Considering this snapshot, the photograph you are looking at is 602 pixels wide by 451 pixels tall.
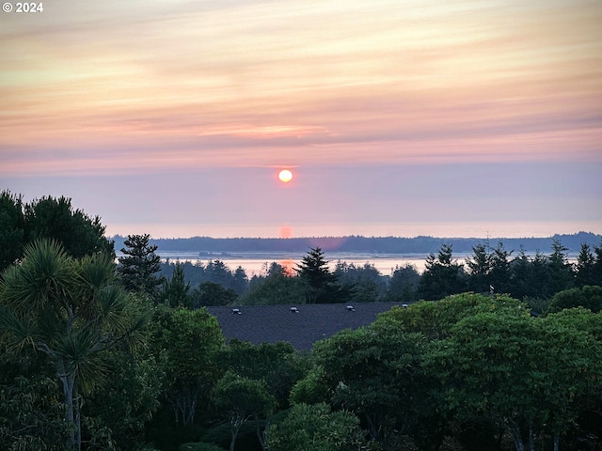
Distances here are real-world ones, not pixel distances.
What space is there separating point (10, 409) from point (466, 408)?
1341 centimetres

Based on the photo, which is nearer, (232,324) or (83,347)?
(83,347)

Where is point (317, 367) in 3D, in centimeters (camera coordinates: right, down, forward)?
(60, 517, 2675)

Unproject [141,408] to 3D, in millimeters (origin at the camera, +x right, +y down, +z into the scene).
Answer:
(-5238, 6010, 24203)

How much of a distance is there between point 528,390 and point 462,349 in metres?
2.30

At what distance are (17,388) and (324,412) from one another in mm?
8608

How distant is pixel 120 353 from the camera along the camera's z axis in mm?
21984

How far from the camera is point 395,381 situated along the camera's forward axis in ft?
77.6

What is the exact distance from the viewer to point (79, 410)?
66.1ft

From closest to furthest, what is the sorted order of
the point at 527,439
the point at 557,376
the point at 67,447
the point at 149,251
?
the point at 67,447, the point at 557,376, the point at 527,439, the point at 149,251

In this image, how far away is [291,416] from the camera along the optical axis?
21656 millimetres

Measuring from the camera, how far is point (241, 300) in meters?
74.3

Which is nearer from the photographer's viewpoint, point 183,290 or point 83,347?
point 83,347

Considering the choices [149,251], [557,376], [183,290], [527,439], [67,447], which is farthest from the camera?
[149,251]

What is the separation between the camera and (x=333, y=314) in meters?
45.2

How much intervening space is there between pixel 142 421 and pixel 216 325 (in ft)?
28.1

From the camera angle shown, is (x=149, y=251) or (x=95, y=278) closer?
(x=95, y=278)

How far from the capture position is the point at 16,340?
1873 cm

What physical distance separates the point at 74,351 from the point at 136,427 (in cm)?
492

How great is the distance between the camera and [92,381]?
1977 cm

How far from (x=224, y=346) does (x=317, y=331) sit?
40.2 ft

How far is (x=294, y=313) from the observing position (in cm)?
4503

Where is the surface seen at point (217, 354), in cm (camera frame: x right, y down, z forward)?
(-335, 520, 2961)
